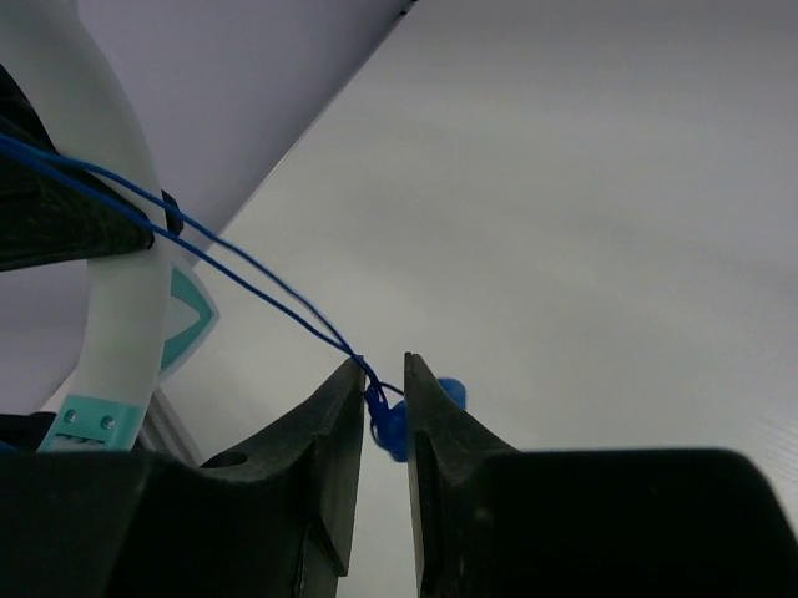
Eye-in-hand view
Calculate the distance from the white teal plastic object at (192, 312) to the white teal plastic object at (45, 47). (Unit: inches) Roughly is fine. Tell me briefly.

Roughly 4 inches in a straight line.

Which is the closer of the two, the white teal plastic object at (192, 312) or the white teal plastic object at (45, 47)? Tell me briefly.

The closer one is the white teal plastic object at (45, 47).

